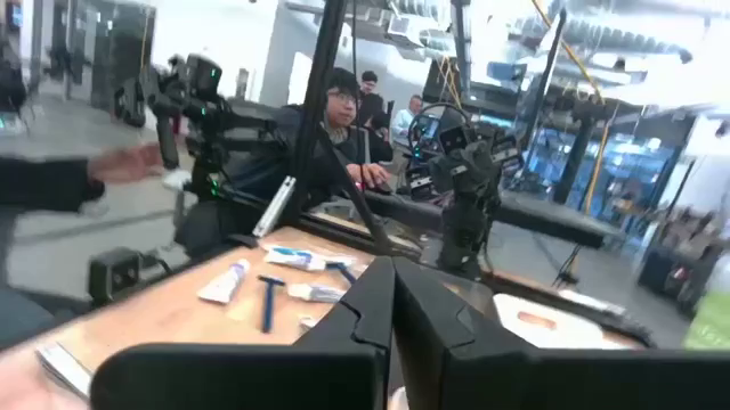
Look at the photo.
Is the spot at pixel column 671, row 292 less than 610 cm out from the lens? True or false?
true
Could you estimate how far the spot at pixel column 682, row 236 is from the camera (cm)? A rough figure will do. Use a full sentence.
The spot at pixel column 682, row 236 has a depth from the camera of 397 cm.
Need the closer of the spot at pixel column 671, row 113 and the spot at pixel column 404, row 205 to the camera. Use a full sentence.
Checking the spot at pixel column 671, row 113 against the spot at pixel column 404, row 205, the one with less depth is the spot at pixel column 404, row 205.
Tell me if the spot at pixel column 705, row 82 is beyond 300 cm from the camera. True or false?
true
